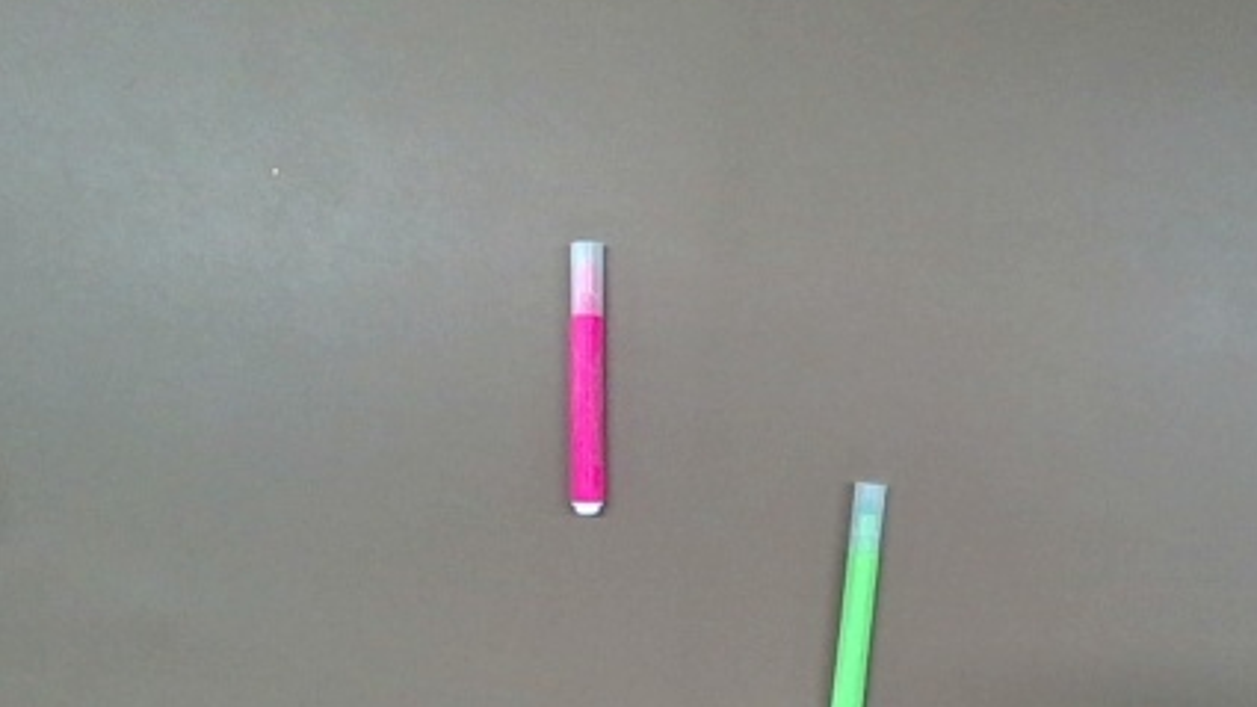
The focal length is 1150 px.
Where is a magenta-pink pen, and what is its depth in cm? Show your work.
Position in the image: (587, 255)
Endpoints: (587, 244), (587, 513)
Size in the image = 513 − 244 = 269 px
Real size ≈ 13.1 cm
Distance from the camera = focal length × real size ÷ size in the image = 1150 × 13.1 ÷ 269 = 56.0 cm
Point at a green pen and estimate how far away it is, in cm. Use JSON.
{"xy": [871, 495], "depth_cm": 57.4}
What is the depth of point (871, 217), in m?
0.563
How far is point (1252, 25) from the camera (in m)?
0.555
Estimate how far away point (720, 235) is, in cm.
56.3
